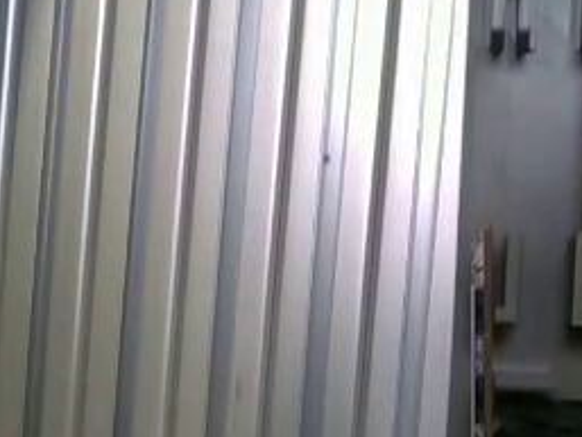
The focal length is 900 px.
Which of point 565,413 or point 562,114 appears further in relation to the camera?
point 562,114

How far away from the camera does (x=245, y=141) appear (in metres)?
0.38

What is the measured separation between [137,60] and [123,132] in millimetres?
31

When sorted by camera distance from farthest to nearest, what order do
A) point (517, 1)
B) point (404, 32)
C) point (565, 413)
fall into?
point (404, 32), point (517, 1), point (565, 413)

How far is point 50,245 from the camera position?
0.40 meters

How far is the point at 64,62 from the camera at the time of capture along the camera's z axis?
1.323 ft

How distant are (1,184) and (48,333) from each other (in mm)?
67

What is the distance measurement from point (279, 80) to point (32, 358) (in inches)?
6.19

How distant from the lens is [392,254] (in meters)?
0.37

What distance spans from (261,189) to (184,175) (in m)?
0.03

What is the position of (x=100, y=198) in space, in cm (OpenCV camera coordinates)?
(-7.8, -0.7, 39.3)

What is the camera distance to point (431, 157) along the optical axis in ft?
1.20

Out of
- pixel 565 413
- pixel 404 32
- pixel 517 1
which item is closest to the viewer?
pixel 565 413

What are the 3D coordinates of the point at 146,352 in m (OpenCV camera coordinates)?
(-0.060, 0.056, 0.382)

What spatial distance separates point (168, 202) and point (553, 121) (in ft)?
0.53

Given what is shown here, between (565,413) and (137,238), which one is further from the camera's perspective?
(137,238)

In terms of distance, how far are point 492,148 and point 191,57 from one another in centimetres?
13.1

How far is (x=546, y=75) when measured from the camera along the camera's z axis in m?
0.36

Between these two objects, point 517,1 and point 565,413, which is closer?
point 565,413

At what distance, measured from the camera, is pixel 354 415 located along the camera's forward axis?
36.1 cm

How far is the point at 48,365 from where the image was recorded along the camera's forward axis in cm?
38.9

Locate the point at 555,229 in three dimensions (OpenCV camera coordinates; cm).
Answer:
(10.5, 0.4, 34.8)

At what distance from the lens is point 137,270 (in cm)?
38.7
